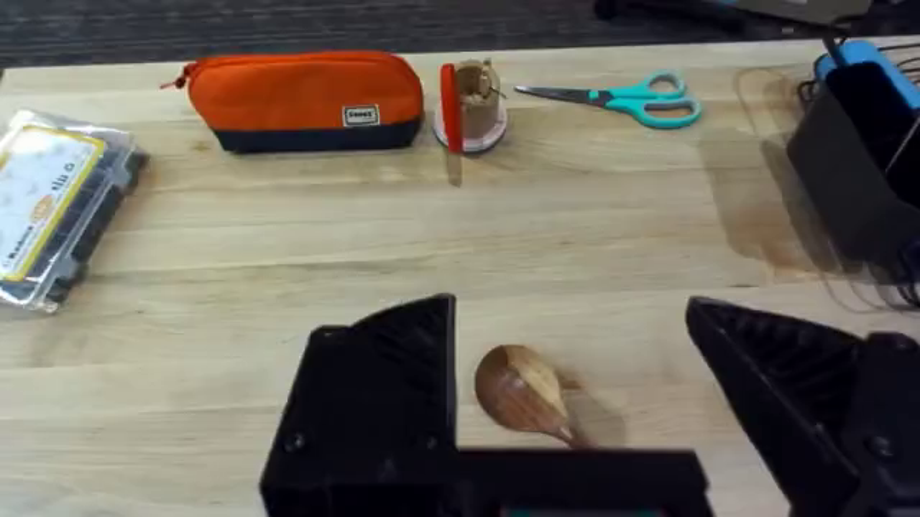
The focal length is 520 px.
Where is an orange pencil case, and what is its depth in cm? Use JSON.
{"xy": [306, 99], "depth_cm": 51.7}
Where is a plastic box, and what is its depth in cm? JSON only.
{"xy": [56, 187], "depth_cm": 51.0}
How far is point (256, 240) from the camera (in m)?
0.531
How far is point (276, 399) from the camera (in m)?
0.470
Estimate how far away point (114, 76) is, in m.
0.613
